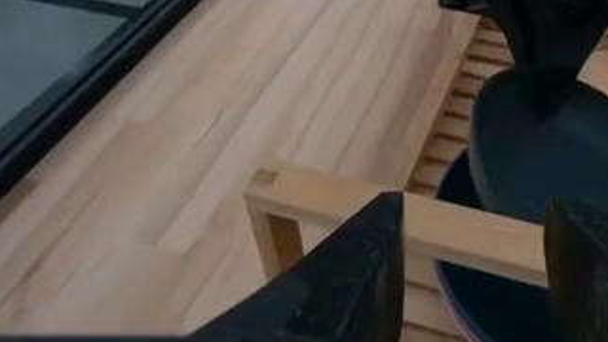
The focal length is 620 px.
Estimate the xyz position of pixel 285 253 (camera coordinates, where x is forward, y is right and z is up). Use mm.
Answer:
(274, -6, -35)

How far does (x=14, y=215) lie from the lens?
49.1cm

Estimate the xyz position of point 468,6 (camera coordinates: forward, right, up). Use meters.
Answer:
(0.419, 0.116, 0.117)

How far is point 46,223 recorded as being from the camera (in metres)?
0.483

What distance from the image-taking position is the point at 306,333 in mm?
63

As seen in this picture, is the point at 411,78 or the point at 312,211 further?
the point at 411,78

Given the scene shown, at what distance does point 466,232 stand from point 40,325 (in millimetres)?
309

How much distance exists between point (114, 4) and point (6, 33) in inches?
14.28

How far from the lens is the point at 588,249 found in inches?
3.13

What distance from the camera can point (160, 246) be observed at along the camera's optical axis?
454mm

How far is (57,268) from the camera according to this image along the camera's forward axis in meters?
0.453

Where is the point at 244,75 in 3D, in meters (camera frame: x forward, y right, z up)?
(0.572, -0.052, 0.087)

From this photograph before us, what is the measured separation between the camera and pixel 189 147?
516mm

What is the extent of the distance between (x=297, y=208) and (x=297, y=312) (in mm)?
168

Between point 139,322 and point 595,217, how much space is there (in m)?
0.366

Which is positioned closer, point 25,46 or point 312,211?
point 312,211

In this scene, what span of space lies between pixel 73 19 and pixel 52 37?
0.370 feet

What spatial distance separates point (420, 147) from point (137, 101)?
0.255 meters

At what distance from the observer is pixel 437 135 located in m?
0.477

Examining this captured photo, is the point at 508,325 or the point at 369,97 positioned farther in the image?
the point at 369,97

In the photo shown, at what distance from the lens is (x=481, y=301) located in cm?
32.1

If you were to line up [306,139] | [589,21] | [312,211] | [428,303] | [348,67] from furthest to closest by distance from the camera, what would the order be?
[348,67], [306,139], [428,303], [589,21], [312,211]

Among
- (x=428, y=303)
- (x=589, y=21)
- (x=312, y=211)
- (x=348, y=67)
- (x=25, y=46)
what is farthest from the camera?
(x=25, y=46)
